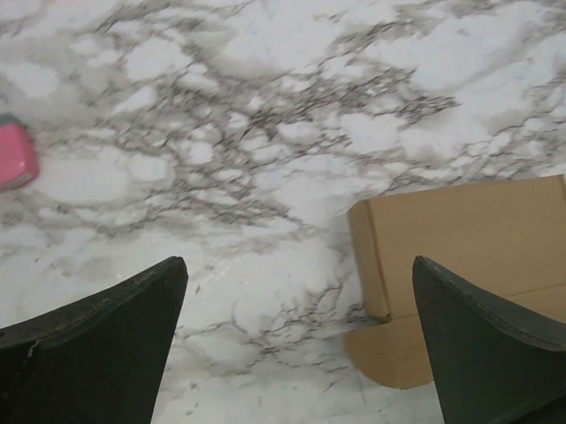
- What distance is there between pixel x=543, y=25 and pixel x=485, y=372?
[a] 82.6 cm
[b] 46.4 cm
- [b] 46.4 cm
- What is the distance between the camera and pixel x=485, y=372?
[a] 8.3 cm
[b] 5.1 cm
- [a] 8.3 cm
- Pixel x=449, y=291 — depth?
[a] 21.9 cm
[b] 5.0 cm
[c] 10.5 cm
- [c] 10.5 cm
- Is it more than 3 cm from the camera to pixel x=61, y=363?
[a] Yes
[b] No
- [a] Yes
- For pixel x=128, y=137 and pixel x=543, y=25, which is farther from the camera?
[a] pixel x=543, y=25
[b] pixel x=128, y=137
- [a] pixel x=543, y=25
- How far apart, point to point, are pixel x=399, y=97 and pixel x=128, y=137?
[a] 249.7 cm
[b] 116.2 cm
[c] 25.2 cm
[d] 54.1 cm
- [c] 25.2 cm
